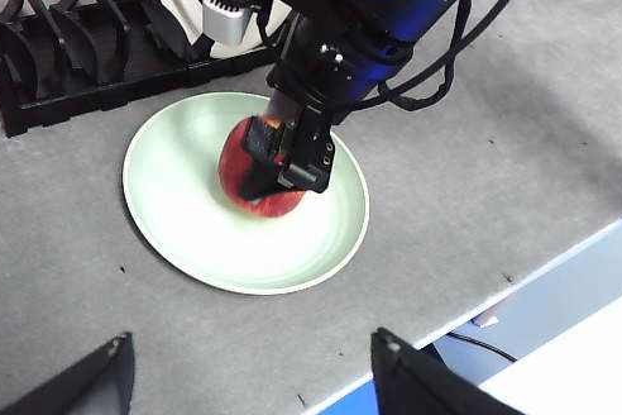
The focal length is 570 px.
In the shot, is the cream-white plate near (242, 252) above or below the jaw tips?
In the shot, the cream-white plate near (242, 252) is above the jaw tips.
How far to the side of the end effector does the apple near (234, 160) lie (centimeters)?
It comes to 1.4 centimetres to the left.
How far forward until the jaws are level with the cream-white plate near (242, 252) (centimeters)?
29.8 centimetres ahead.
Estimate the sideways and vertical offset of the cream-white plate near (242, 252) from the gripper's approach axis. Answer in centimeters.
Shift 0.9 centimetres to the left and 9.8 centimetres down.
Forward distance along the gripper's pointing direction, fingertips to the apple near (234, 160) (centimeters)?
Approx. 30.2 centimetres.
